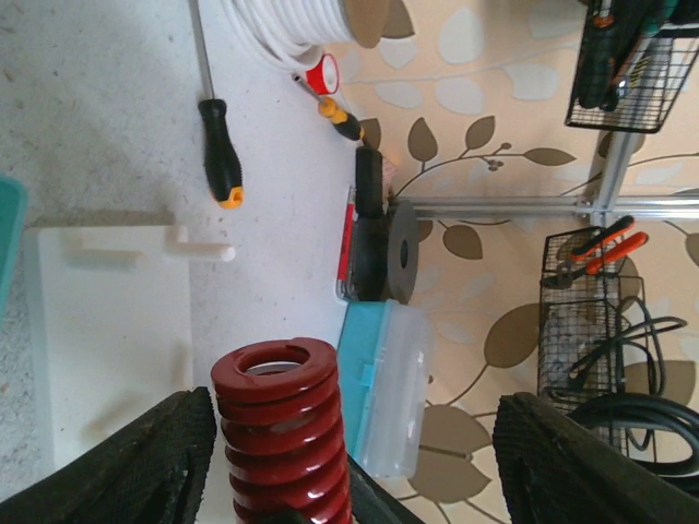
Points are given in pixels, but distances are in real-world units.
- the spot at pixel [245, 35] ↔ the spot at pixel [512, 176] distance: 0.554 m
- the spot at pixel [480, 145] distance to camera: 0.750 m
- camera-to-spot at pixel [99, 79] distance: 0.295 m
- true distance the spot at pixel [480, 145] to the spot at pixel [116, 178]: 0.609 m
- the spot at pixel [245, 35] distance to camera: 0.430 m
